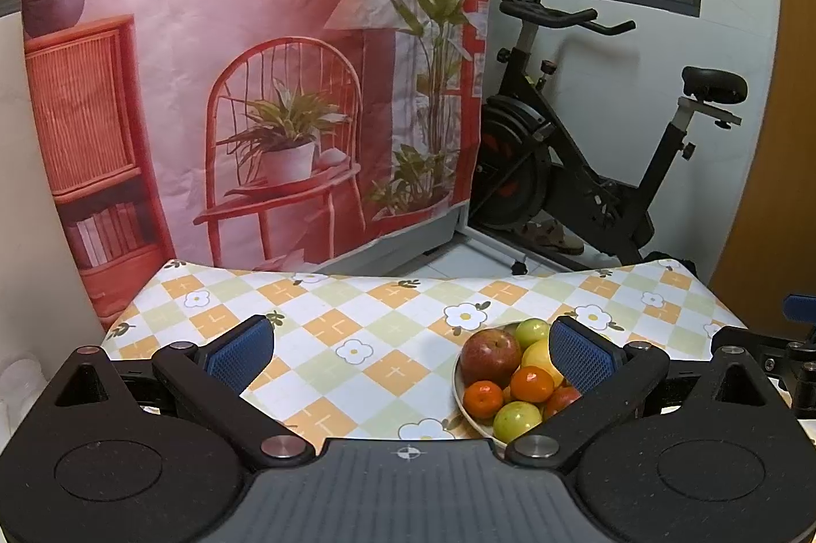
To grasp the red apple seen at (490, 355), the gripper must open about 2.5in.
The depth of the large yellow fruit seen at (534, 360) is 16.2in.
